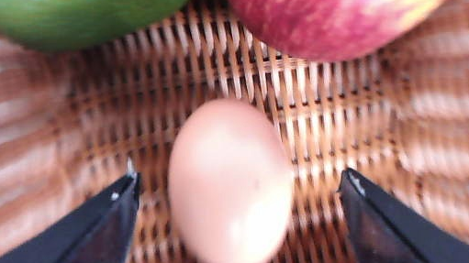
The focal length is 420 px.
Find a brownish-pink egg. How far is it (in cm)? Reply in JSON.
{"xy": [229, 174], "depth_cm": 13.1}
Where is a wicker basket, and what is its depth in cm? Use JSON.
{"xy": [426, 115], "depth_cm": 15.5}
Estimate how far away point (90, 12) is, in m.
0.124
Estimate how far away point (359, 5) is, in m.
0.100
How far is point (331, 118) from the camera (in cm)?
17.1
